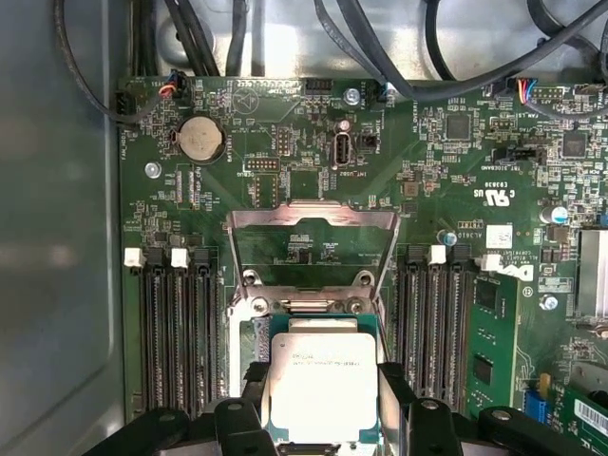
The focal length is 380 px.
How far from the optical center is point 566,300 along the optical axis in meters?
0.188

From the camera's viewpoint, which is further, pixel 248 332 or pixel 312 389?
pixel 248 332

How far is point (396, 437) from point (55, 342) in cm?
12.4

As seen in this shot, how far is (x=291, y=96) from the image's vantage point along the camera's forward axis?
17.9cm

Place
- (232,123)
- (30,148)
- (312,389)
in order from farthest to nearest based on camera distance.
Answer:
(232,123)
(312,389)
(30,148)

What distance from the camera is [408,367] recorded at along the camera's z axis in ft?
0.609

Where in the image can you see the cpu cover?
(362, 218)

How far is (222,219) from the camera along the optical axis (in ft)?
0.598

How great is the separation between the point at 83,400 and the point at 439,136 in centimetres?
19.7

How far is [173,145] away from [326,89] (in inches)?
3.03

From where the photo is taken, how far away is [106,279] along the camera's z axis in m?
0.174

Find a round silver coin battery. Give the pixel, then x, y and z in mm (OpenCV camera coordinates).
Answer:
[200, 140], at (-46, -42, 174)

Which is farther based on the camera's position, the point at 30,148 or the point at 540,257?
the point at 540,257

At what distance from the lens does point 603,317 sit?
189 millimetres

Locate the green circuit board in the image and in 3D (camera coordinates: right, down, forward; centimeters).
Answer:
(427, 191), at (6.1, -2.0, 18.3)

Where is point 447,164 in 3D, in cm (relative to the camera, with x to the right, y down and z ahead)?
(7.1, -3.3, 18.3)

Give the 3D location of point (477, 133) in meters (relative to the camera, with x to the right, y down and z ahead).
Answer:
(0.085, -0.048, 0.182)

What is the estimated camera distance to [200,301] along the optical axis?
0.182 metres

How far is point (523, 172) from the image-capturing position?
0.602 ft

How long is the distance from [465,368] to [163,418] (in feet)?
0.465
